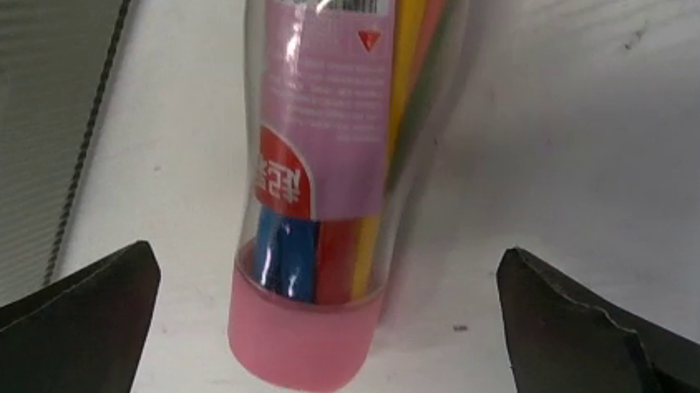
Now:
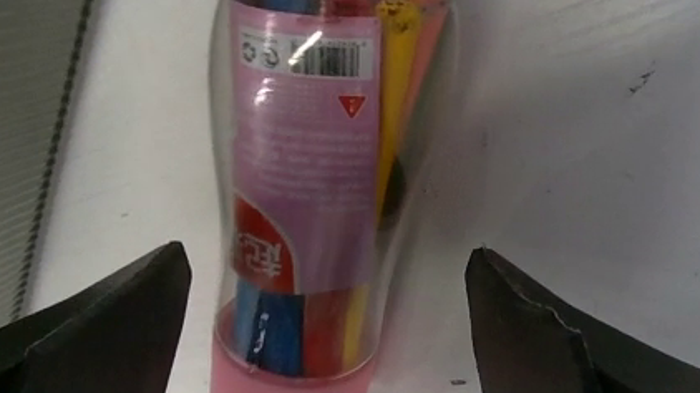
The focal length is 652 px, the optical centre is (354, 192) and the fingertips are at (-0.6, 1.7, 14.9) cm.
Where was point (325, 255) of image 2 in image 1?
[340, 183]
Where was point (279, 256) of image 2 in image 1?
[298, 182]
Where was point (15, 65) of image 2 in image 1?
[71, 11]
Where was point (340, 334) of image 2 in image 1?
[352, 262]
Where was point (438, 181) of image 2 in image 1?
[448, 135]
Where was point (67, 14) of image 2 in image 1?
out of view
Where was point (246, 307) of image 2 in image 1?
[266, 233]
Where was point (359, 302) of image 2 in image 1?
[369, 233]
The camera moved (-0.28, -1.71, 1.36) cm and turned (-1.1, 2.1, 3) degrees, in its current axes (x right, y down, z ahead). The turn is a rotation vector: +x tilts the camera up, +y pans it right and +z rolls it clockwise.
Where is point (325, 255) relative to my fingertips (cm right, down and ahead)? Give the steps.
Match in image 1: (340, 183)
Lens distortion: small
Without the rotation = (340, 183) rotated by (1.1, -2.1, -3) degrees = (315, 172)
Parallax in y = 172 - 255 = -83 px
Pixels from centre = 172 - 192 = -20 px
Depth = (focal length * move down - pixels from centre * move ahead) / parallax = (652 * (-1.71) - (-20) * 1.36) / (-83) = (-1114.92 - (-27.2)) / (-83) = -1087.72 / (-83) = 13.1 cm
Right of the camera = (x - centre x) * depth / focal length = (325 - 354) * 13.1 / 652 = -0.6 cm
Down from the camera = (y - centre y) * depth / focal length = (255 - 192) * 13.1 / 652 = 1.3 cm
Offset = (right, down, depth) - fingertips = (-0.6, 1.3, 13.1) - (-0.6, 1.7, 14.9) = (0.0, -0.4, -1.8) cm
Between the fingers? maybe
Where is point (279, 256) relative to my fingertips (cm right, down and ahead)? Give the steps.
Match in image 1: (298, 182)
Lens distortion: small
Without the rotation = (298, 182) rotated by (1.1, -2.1, -3) degrees = (273, 173)
Parallax in y = 173 - 256 = -83 px
Pixels from centre = 173 - 192 = -19 px
Depth = (focal length * move down - pixels from centre * move ahead) / parallax = (652 * (-1.71) - (-19) * 1.36) / (-83) = (-1114.92 - (-25.84)) / (-83) = -1089.08 / (-83) = 13.1 cm
Right of the camera = (x - centre x) * depth / focal length = (279 - 354) * 13.1 / 652 = -1.5 cm
Down from the camera = (y - centre y) * depth / focal length = (256 - 192) * 13.1 / 652 = 1.3 cm
Offset = (right, down, depth) - fingertips = (-1.5, 1.3, 13.1) - (-0.6, 1.7, 14.9) = (-0.9, -0.4, -1.8) cm
Between the fingers? maybe
